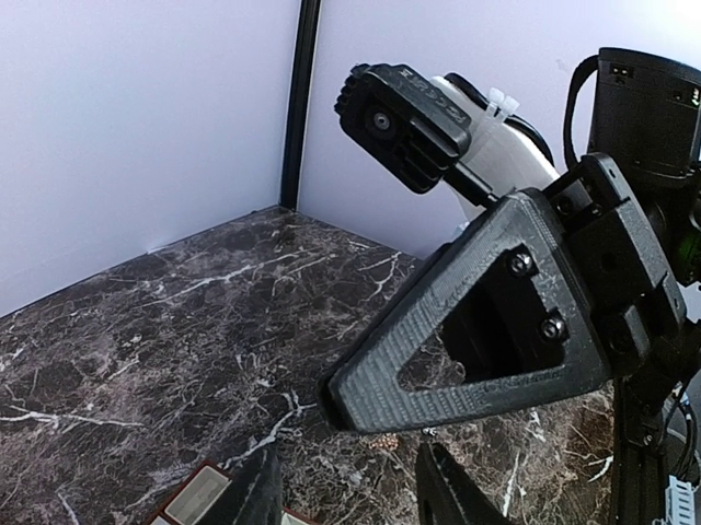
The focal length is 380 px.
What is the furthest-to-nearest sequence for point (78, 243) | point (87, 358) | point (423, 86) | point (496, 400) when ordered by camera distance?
point (78, 243) → point (87, 358) → point (423, 86) → point (496, 400)

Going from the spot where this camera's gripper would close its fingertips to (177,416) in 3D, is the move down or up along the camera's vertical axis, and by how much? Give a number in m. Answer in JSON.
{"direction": "down", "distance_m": 0.089}

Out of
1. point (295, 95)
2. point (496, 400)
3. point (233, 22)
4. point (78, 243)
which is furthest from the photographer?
point (295, 95)

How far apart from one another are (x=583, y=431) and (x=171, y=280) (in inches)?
22.42

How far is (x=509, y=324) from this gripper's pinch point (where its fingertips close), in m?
0.06

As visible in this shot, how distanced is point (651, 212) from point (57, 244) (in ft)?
2.08

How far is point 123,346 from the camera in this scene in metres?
0.37

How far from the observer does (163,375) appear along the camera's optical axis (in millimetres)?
351

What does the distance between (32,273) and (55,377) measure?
0.667ft

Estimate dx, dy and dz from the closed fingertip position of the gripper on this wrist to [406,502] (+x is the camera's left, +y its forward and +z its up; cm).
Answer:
(-5.2, 17.4, -14.4)

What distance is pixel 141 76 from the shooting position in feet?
1.50

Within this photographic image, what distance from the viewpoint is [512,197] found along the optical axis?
0.342 ft

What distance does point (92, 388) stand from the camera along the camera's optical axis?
0.31 meters

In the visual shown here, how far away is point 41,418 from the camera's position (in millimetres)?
261

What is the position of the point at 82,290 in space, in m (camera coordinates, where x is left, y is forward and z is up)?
(0.365, 0.444, -0.037)

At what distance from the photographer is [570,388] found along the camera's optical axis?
0.300 ft

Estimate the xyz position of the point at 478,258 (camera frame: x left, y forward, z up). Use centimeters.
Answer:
(-3.8, 10.0, 0.2)

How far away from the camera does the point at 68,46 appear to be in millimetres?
342

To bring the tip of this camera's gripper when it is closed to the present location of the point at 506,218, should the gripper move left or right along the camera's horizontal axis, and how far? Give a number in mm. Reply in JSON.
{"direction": "right", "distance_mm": 46}

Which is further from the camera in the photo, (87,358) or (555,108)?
(555,108)

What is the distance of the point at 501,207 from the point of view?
10.3cm

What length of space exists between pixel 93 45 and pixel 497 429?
0.69 m

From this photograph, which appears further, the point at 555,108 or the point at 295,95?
the point at 295,95

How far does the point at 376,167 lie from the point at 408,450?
0.55 meters

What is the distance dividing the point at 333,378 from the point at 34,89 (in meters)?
0.52

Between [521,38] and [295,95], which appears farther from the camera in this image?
[295,95]

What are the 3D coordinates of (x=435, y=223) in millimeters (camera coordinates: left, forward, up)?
(-180, 701, 77)
